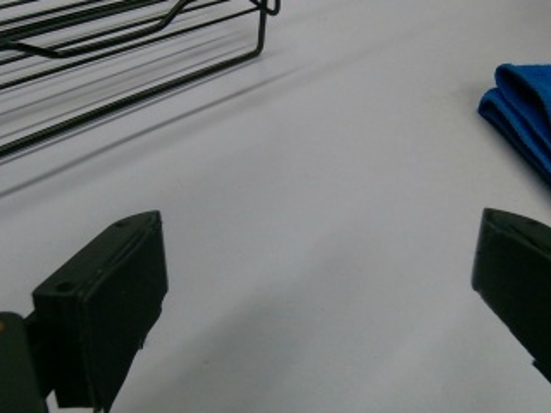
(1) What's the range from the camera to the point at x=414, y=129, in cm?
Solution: 21.6 cm.
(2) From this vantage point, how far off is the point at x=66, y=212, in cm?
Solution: 16.7 cm.
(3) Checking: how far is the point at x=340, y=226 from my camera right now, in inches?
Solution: 6.8 in.
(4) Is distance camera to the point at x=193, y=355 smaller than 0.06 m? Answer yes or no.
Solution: No.
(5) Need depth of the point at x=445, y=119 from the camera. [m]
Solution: 0.224 m.
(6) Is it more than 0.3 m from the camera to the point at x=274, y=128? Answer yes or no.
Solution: No.
